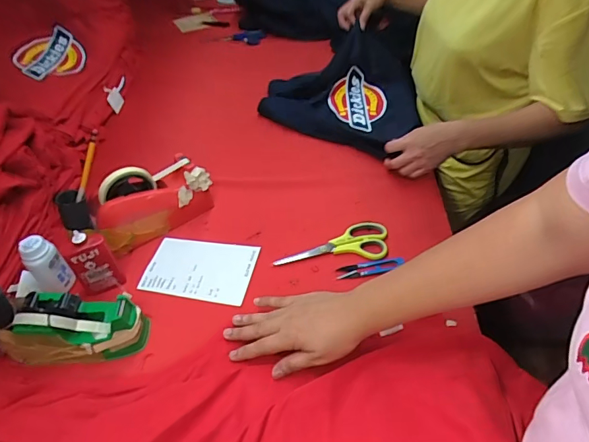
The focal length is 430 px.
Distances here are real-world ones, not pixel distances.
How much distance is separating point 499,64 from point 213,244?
613 mm

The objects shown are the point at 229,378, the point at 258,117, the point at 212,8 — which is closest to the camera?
the point at 229,378

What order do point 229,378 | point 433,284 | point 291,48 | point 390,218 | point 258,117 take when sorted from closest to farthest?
point 433,284, point 229,378, point 390,218, point 258,117, point 291,48

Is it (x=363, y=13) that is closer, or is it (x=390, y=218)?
(x=390, y=218)

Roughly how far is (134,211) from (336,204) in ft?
1.09

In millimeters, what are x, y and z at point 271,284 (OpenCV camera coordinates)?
(-35, 96, 645)

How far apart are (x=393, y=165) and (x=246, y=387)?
1.528 feet

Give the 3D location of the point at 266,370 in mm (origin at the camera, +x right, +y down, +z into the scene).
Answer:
(-36, 191, 546)

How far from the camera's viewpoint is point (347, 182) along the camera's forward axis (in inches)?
30.81

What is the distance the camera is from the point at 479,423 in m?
0.48

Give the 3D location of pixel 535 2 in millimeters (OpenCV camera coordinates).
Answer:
(399, -362, 705)

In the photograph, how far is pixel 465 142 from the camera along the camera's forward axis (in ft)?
2.47

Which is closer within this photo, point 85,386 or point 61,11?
point 85,386

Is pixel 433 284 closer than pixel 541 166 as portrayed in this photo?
Yes

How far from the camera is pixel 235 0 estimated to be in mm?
1290

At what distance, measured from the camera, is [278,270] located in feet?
2.17

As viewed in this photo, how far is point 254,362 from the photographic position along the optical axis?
0.55 metres

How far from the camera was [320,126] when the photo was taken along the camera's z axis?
893 mm

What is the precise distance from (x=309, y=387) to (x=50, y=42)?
0.95 meters

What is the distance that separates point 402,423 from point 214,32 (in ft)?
3.82

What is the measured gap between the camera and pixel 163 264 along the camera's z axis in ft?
2.20

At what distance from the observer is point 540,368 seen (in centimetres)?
135.4

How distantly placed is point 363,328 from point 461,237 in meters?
0.15
